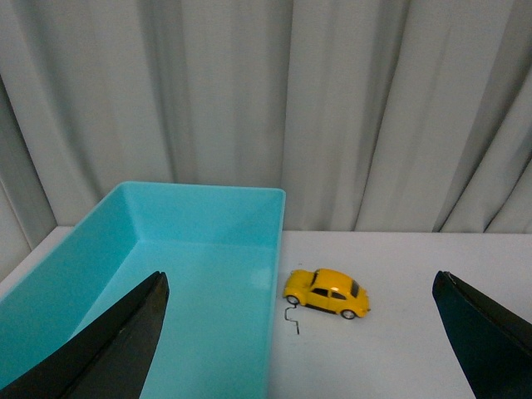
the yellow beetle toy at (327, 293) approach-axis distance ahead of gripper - 21.5 centimeters.
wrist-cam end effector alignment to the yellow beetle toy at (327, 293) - Right 6.5 centimeters, then down 22.3 centimeters.
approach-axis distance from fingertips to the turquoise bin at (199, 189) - 33.8 centimeters.
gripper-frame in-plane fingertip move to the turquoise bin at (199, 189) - Left 10.2 centimeters, then down 14.6 centimeters.
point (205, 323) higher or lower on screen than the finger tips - Lower.
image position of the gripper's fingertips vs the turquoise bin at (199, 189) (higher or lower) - Lower.
